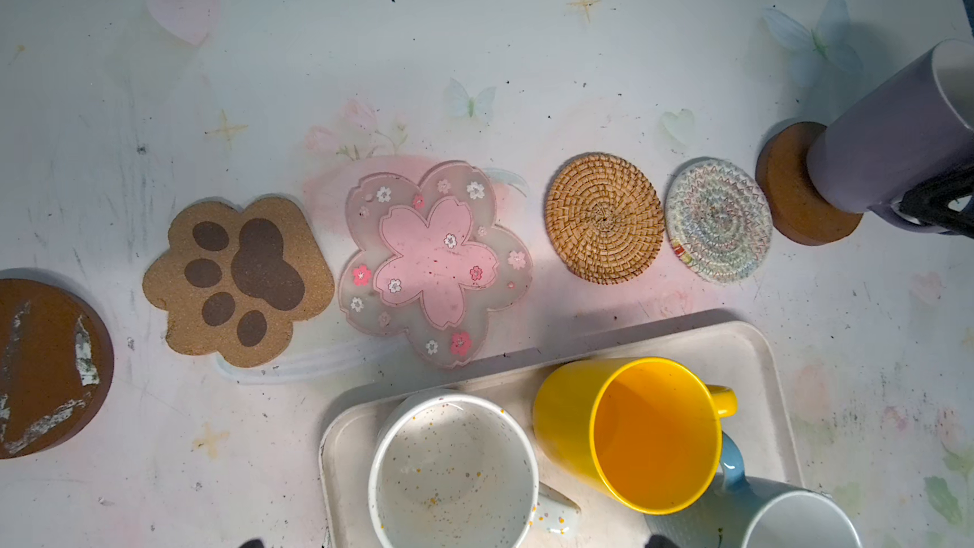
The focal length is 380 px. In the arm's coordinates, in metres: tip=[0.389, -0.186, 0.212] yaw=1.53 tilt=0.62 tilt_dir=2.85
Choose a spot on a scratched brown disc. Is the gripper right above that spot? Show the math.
Scratched brown disc: at (16, 341)
Where the gripper would land: (412, 430)
Error right in the picture ≈ -0.257 m
Error up in the picture ≈ 0.061 m
Picture right, in the arm's axes = (cos(yaw), sin(yaw)) = (cos(1.53), sin(1.53)) = (0.041, 0.999)
Picture up, in the arm's axes = (-sin(yaw), cos(yaw)) = (-0.999, 0.041)
Move = error right · picture right + error up · picture up = -0.257 · (0.041, 0.999) + 0.061 · (-0.999, 0.041) = (-0.071, -0.254) m
Target = tip + move = (0.389, -0.186) + (-0.071, -0.254) = (0.318, -0.440) m
Distance to move = √((-0.071)² + (-0.254)²) = 0.264 m
Lined up (within 0.02 m)? 0.264 ≥ 0.02, so no
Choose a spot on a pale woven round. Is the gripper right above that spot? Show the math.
Pale woven round: at (604, 212)
Where the gripper would land: (412, 430)
Error right in the picture ≈ 0.163 m
Error up in the picture ≈ 0.166 m
Picture right, in the arm's axes = (cos(yaw), sin(yaw)) = (cos(1.53), sin(1.53)) = (0.041, 0.999)
Picture up, in the arm's axes = (-sin(yaw), cos(yaw)) = (-0.999, 0.041)
Move = error right · picture right + error up · picture up = 0.163 · (0.041, 0.999) + 0.166 · (-0.999, 0.041) = (-0.159, 0.170) m
Target = tip + move = (0.389, -0.186) + (-0.159, 0.170) = (0.230, -0.016) m
Distance to move = √((-0.159)² + 0.170²) = 0.233 m
Lined up (within 0.02 m)? 0.233 ≥ 0.02, so no
